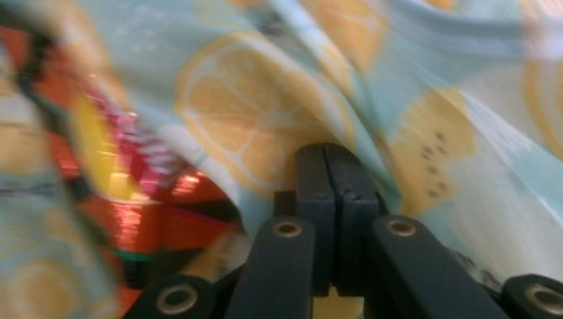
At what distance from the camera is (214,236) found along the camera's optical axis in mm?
116

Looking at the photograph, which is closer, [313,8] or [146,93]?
[146,93]

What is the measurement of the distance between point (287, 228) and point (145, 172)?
0.056 metres

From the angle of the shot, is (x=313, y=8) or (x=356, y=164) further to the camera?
(x=313, y=8)

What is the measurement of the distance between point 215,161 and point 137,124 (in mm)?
27

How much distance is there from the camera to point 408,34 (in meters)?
0.164

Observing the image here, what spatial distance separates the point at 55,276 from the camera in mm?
107

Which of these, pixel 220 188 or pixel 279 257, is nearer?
pixel 279 257

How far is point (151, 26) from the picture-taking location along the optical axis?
4.69 inches

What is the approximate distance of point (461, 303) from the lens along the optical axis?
0.169 feet

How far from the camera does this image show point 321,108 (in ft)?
0.383

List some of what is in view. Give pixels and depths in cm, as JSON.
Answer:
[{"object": "shiny red packet", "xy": [135, 197], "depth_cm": 10.5}]

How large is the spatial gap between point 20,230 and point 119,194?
33 mm

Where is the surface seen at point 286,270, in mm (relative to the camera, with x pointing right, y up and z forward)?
(1, -19, 60)

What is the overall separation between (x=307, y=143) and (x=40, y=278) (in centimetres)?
9.2

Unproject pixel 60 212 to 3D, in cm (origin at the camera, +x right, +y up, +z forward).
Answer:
(-7.2, -1.7, 11.5)

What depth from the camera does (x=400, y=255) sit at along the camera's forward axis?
0.208 feet

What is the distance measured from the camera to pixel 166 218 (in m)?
0.108
